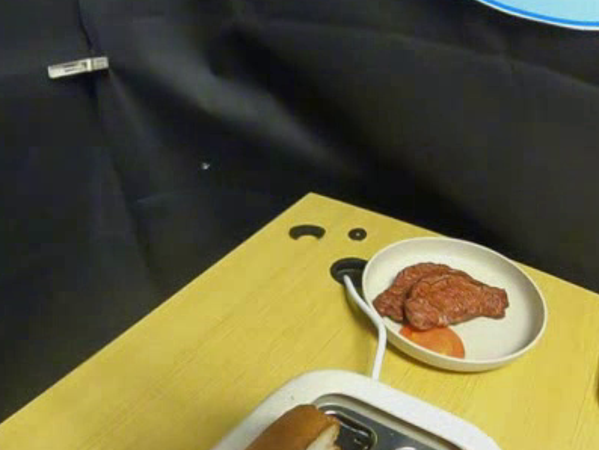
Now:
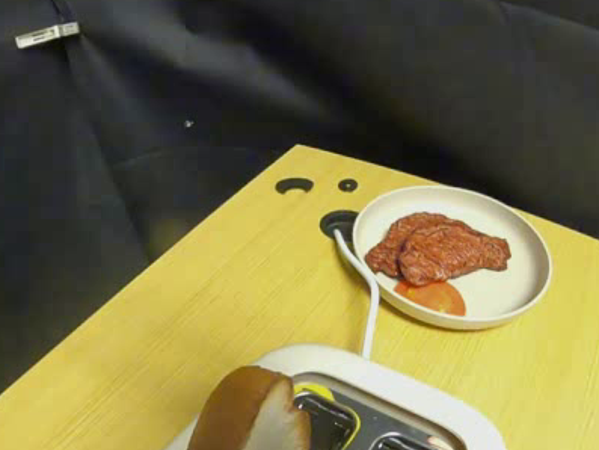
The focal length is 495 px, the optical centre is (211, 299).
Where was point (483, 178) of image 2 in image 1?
[487, 230]
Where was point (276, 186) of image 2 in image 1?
[289, 232]
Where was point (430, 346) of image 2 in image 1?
[431, 386]
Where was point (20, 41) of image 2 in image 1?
[51, 71]
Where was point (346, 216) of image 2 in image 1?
[355, 263]
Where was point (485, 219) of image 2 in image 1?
[485, 270]
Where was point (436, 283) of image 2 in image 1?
[439, 328]
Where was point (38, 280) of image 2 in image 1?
[47, 307]
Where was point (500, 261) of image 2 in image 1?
[498, 310]
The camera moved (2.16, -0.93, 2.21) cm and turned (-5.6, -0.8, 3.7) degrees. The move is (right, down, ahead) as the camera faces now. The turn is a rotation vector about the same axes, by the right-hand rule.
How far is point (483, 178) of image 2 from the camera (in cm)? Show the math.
In image 1: (487, 230)
Lens distortion: too large to triangulate
Estimated depth ≈ 55.6 cm
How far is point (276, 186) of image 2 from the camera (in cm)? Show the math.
In image 1: (289, 232)
Lens distortion: too large to triangulate
Estimated depth ≈ 61.2 cm
